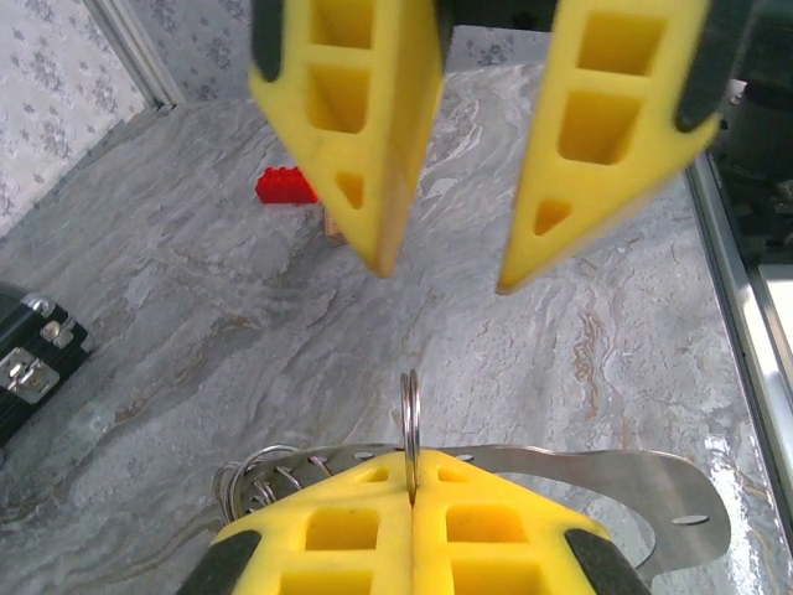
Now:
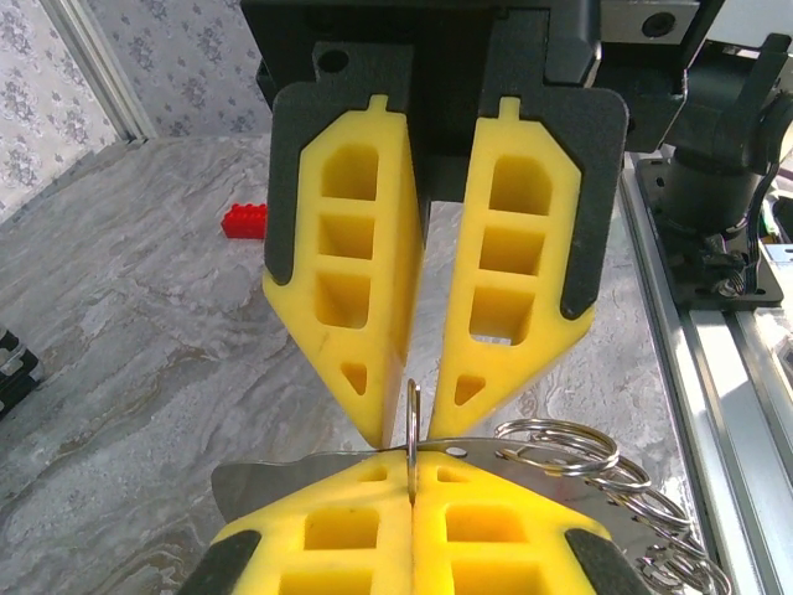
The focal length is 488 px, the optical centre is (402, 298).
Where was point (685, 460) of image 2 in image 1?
[756, 425]
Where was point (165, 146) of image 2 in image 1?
[193, 111]
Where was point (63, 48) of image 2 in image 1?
[86, 14]
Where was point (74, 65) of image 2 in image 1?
[98, 31]
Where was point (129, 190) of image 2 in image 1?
[161, 158]
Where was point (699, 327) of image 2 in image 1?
[769, 283]
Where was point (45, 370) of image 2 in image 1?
[95, 341]
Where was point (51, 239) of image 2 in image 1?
[90, 211]
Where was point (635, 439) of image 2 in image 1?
[700, 403]
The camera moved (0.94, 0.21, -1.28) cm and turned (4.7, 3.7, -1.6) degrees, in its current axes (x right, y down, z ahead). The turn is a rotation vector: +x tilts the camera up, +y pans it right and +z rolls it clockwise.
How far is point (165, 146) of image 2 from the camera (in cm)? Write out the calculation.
Same point in image 1: (193, 111)
Lens distortion: small
Without the rotation = (193, 111) rotated by (-4.7, -3.7, 1.6) degrees = (166, 145)
Disparity in x = 166 - 165 = 1 px, too small to triangulate
Depth by eye ≈ 69.5 cm
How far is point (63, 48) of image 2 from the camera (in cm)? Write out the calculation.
Same point in image 1: (86, 14)
Lens distortion: small
Without the rotation = (86, 14) rotated by (-4.7, -3.7, 1.6) degrees = (63, 45)
Disparity in y = 45 - 48 = -3 px, too small to triangulate
Depth by eye ≈ 69.7 cm
